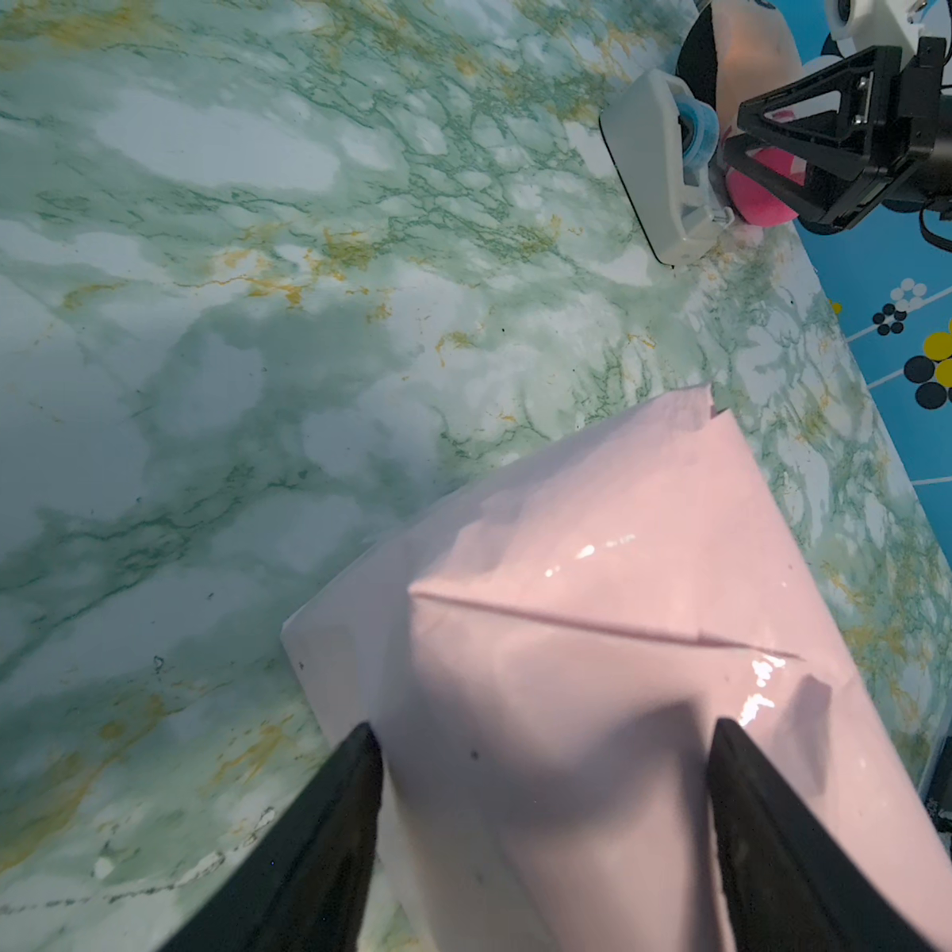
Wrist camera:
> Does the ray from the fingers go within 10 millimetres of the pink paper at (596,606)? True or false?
false
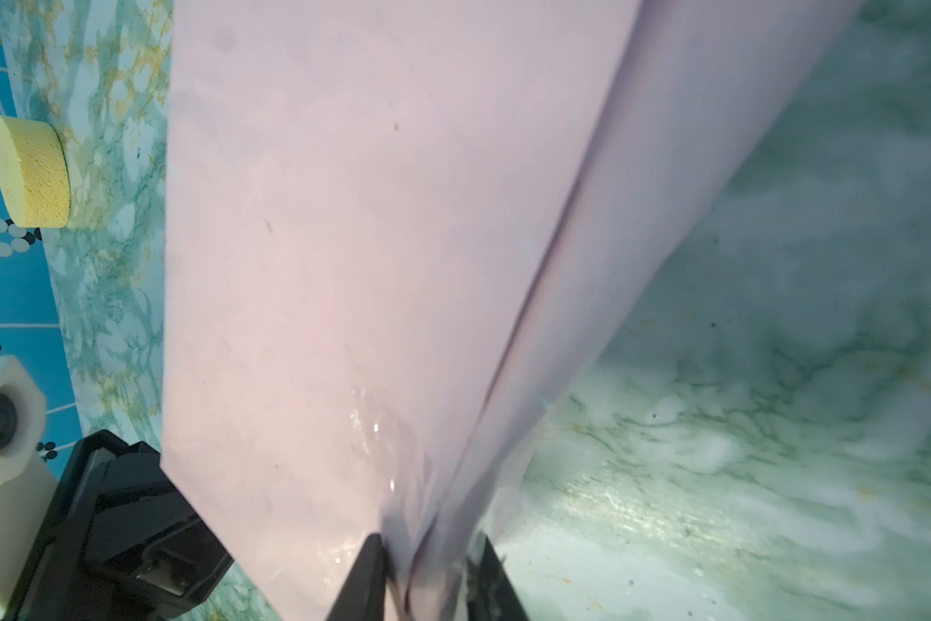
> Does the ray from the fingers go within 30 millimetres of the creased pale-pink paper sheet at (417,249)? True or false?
false
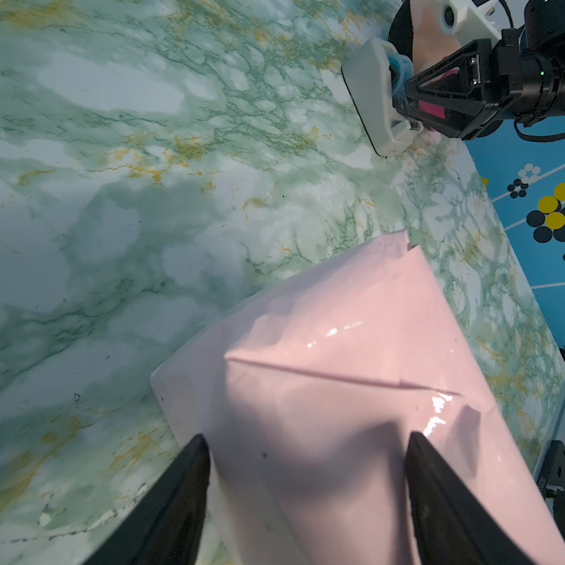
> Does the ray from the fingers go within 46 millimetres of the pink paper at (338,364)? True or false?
true
